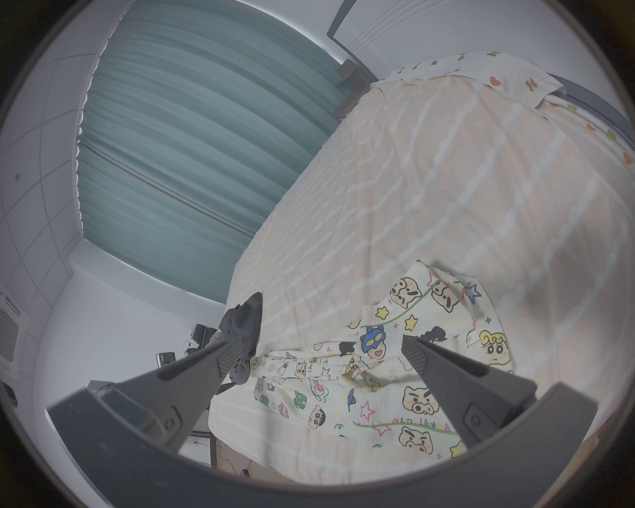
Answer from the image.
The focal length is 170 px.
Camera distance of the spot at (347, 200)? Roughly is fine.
0.49 meters

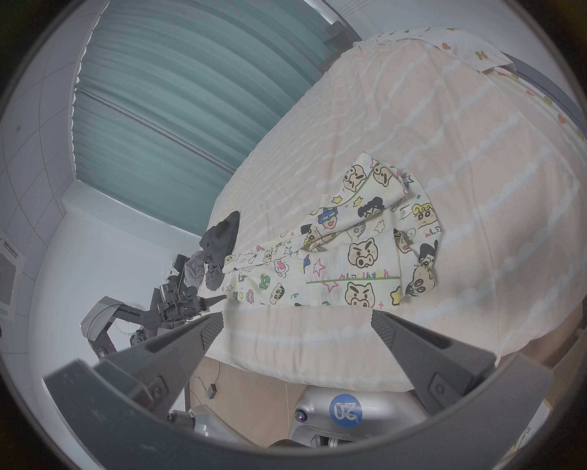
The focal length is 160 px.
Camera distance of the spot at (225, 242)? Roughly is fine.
0.68 meters

